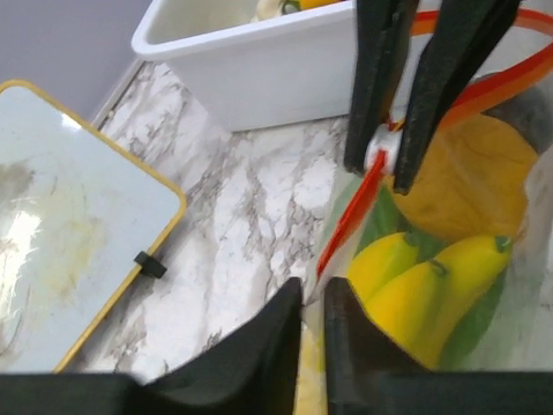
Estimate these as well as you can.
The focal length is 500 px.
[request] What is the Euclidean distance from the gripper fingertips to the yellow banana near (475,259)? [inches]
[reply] I'd put it at 3.5 in.
